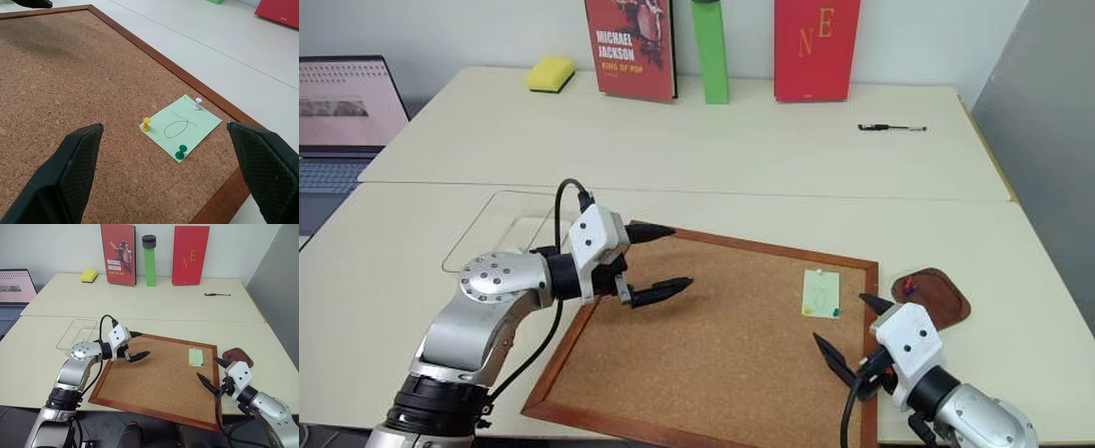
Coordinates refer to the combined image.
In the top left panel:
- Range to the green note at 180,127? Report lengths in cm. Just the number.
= 17.8
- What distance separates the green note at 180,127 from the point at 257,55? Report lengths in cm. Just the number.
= 25.2
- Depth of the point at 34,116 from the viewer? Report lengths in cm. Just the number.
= 16.1
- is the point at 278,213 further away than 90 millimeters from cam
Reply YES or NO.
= NO
